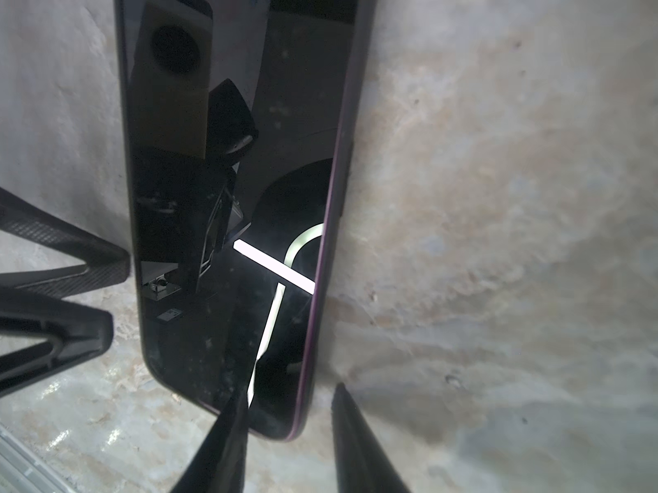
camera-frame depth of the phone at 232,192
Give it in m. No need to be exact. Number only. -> 0.09
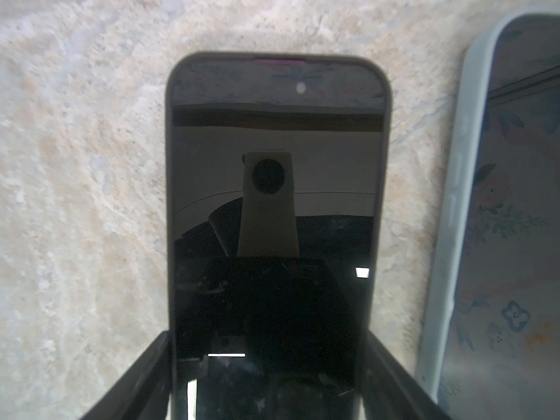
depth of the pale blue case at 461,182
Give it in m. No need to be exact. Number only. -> 0.09
